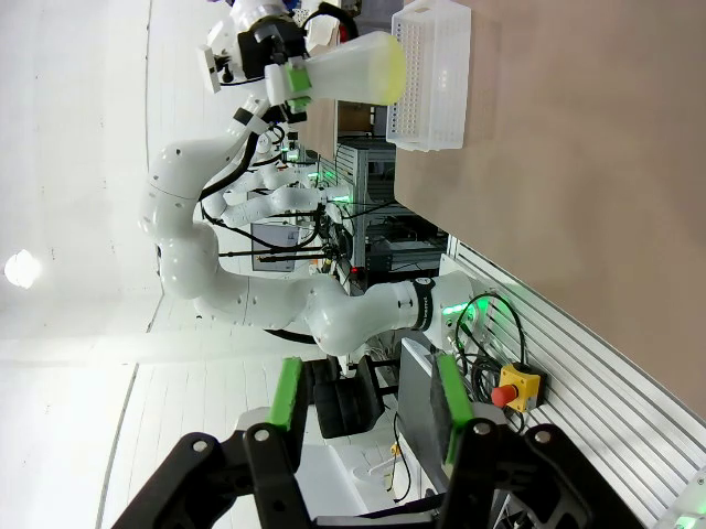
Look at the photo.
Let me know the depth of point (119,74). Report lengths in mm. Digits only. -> 3422
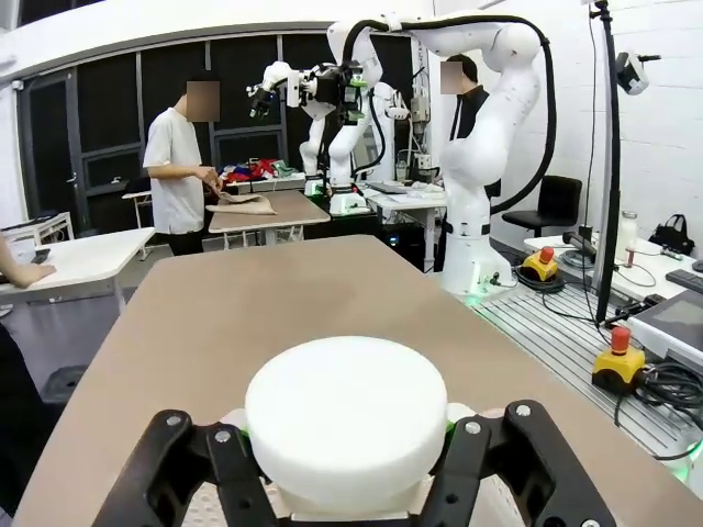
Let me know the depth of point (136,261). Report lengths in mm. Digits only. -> 4015
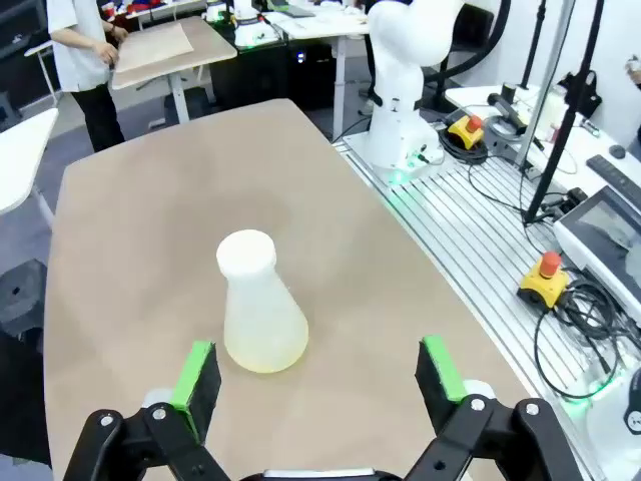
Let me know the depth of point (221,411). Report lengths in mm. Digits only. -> 377
